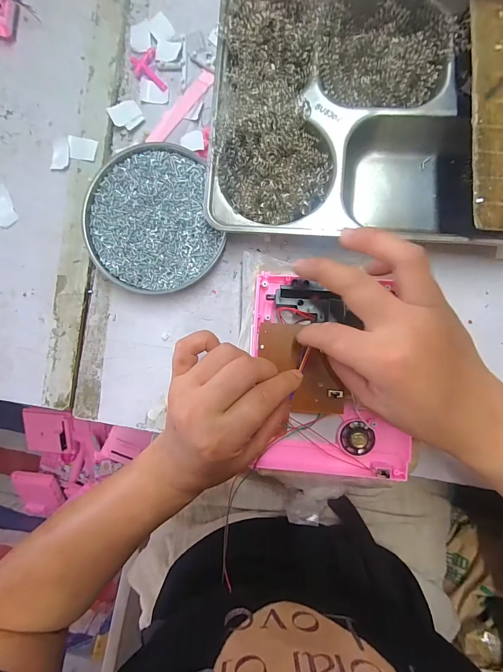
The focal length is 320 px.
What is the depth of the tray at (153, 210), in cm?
30.9
